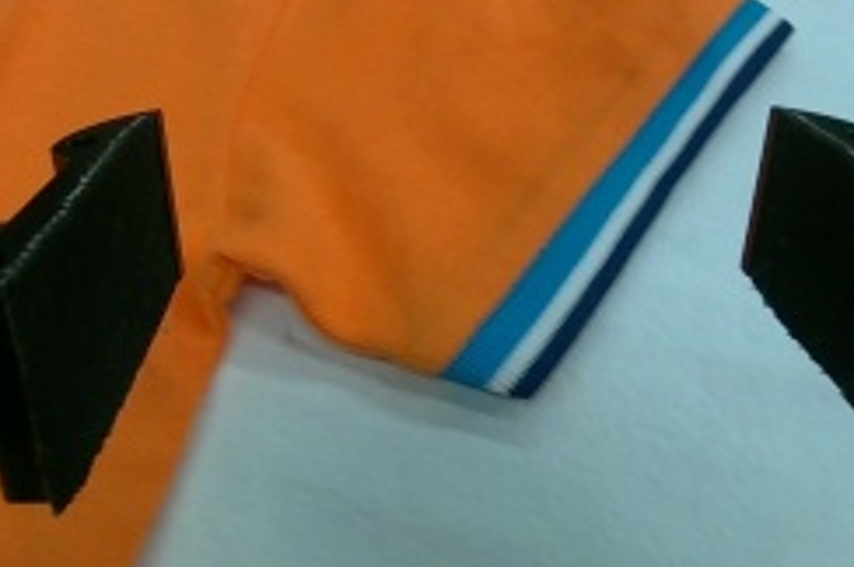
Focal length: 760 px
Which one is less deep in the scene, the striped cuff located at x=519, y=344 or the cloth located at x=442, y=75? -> the striped cuff
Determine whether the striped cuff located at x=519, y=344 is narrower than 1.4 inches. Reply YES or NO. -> YES
